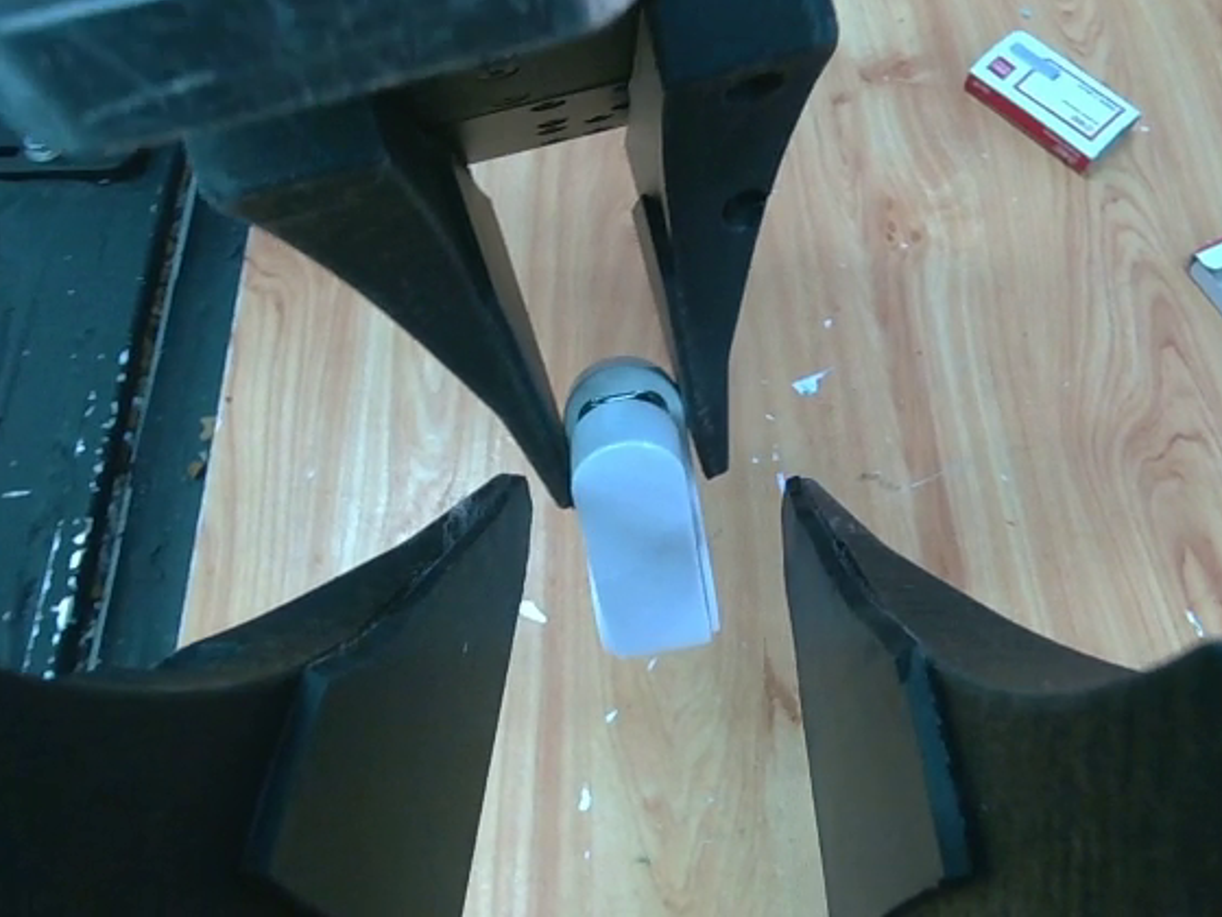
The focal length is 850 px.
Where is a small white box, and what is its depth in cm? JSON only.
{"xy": [1033, 86], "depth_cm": 37.8}
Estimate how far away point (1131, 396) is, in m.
0.332
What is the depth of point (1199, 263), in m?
0.347
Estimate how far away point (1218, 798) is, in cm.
3.5
